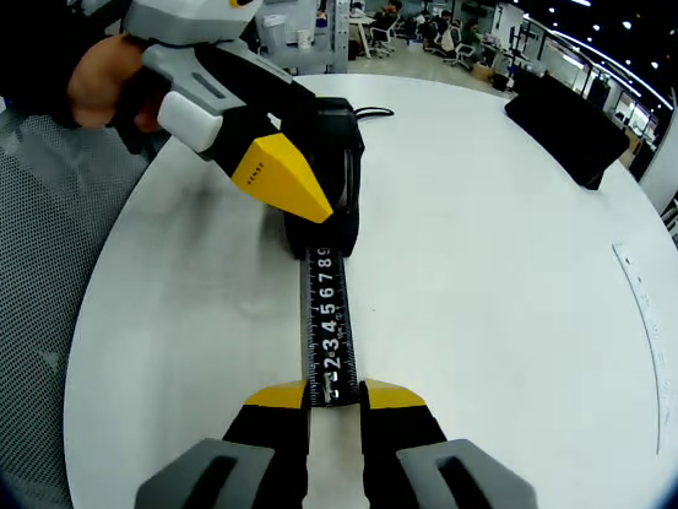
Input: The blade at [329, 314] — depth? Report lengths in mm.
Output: 131 mm
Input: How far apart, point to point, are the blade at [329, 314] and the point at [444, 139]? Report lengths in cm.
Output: 25.8 cm
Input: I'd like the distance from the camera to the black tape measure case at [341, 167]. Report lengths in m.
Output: 0.131 m
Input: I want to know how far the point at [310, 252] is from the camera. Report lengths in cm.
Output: 15.5 cm
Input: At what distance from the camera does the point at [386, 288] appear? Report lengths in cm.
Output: 15.8 cm
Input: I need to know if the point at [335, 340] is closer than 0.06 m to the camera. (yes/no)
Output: No
